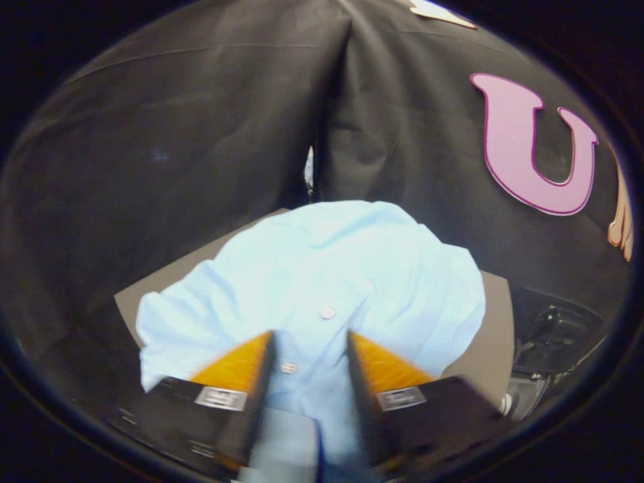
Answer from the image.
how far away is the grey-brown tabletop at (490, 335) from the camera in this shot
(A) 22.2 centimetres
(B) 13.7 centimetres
B

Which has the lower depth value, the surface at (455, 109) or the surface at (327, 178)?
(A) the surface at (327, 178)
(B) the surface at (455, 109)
B

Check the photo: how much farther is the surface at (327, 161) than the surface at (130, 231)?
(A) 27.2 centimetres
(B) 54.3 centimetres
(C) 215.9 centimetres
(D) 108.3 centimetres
A

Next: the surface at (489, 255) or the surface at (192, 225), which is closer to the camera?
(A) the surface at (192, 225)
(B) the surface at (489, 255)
A

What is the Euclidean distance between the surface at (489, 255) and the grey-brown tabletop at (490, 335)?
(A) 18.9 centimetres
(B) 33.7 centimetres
B

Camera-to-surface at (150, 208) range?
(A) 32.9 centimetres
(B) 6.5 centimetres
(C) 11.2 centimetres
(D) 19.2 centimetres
D

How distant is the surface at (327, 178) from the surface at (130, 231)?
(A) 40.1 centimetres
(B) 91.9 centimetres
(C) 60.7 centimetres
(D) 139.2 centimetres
A

